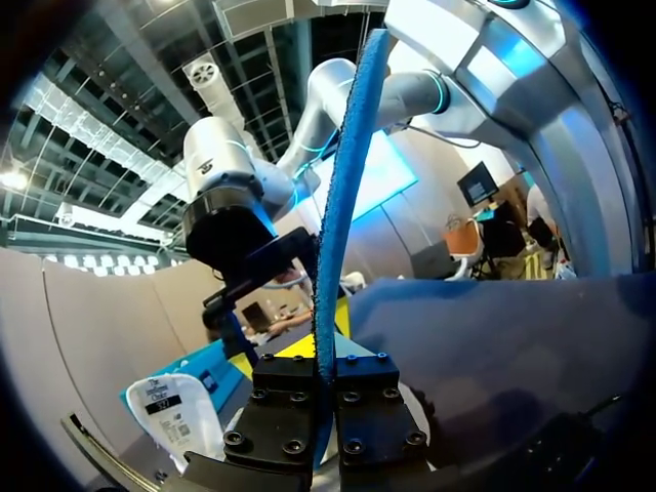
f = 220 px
**So which is further, the spot at pixel column 175, row 331 or the insole @ column 343, row 204?**
The spot at pixel column 175, row 331 is the farther one.

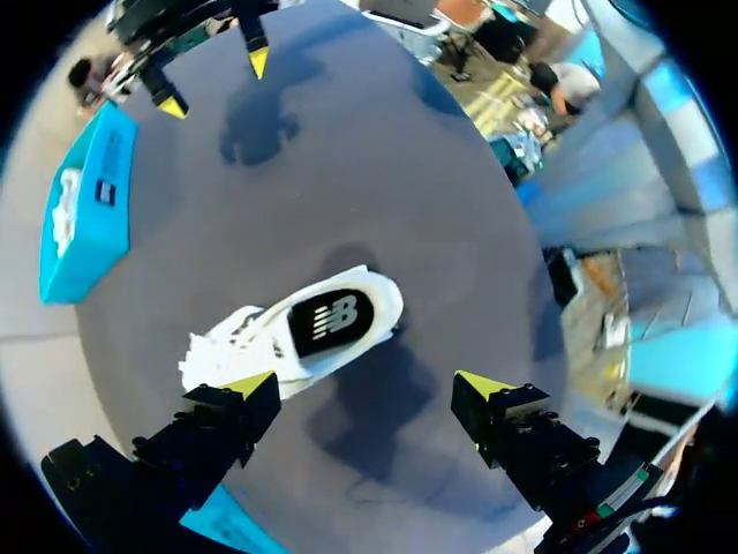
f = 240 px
**So which is further, the spot at pixel column 202, row 206 or the shoe @ column 301, row 329?**
The spot at pixel column 202, row 206 is the farther one.

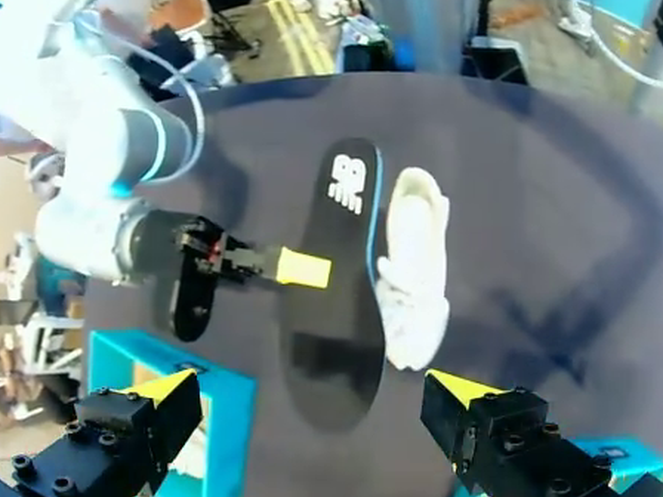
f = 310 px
**So which is further, the spot at pixel column 230, row 488 or the spot at pixel column 169, row 243?**
The spot at pixel column 230, row 488 is the farther one.

